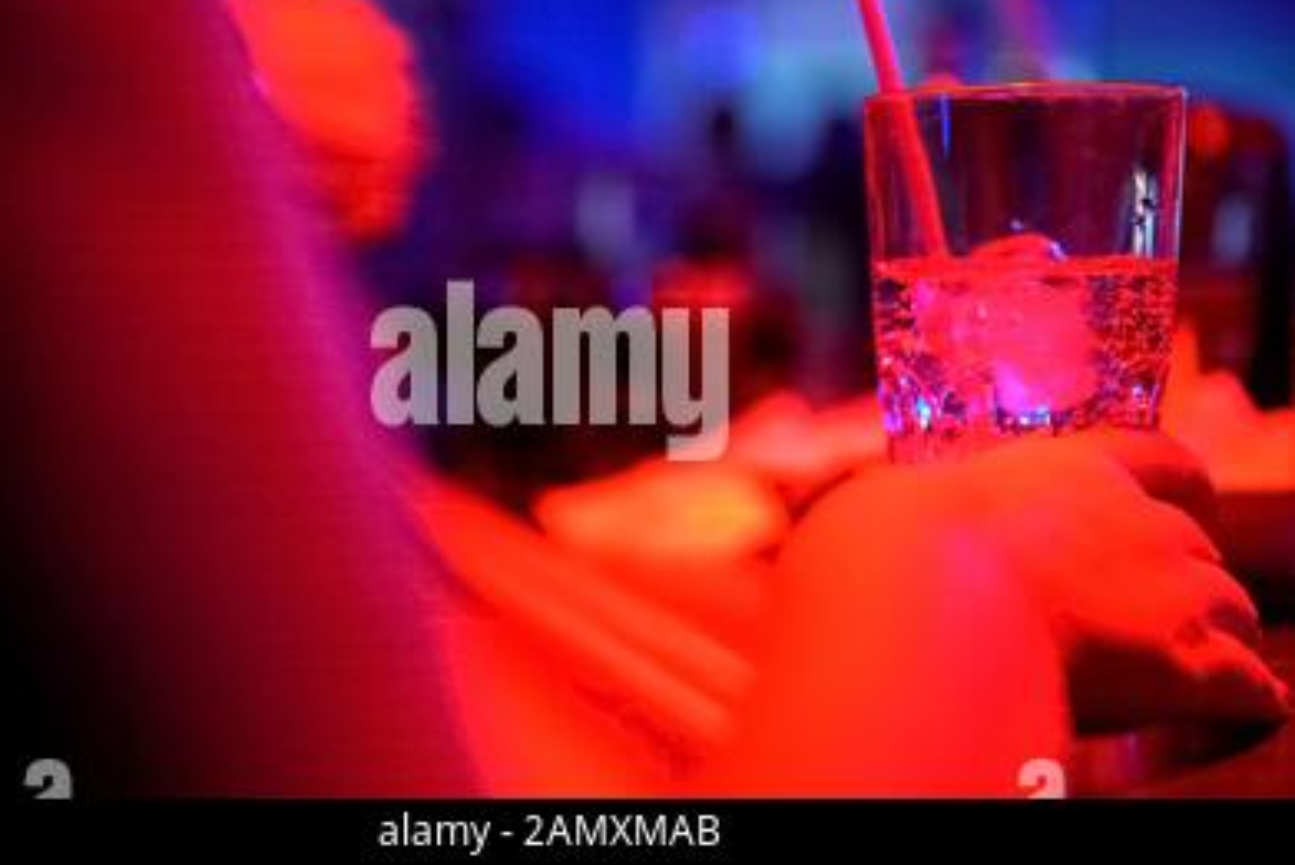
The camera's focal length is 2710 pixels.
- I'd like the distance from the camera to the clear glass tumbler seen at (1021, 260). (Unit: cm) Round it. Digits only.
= 67
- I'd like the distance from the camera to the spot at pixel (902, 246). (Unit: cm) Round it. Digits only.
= 68
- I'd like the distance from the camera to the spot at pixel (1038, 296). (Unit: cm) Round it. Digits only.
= 67
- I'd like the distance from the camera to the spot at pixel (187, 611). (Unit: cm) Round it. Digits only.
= 70
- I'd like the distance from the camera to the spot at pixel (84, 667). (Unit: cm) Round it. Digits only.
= 71
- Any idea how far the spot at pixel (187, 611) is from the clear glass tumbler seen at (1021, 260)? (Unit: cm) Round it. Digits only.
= 23
